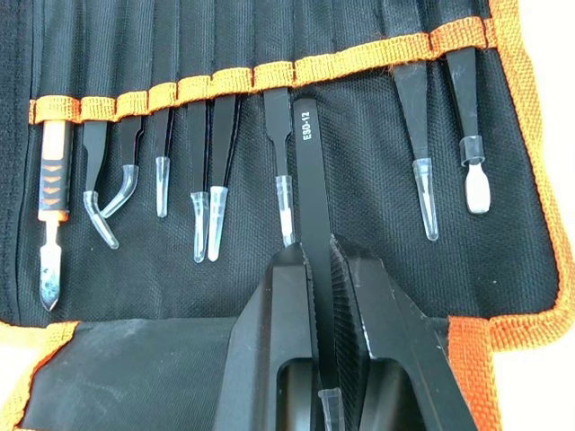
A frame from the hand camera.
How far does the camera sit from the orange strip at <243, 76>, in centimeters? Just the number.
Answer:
13.2
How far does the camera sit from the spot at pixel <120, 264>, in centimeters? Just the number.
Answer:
13.7
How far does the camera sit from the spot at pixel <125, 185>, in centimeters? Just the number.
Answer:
14.1
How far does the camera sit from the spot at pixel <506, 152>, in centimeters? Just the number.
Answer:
10.6
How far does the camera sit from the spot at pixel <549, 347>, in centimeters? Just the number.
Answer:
9.2
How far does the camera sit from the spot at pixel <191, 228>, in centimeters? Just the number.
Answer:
13.2
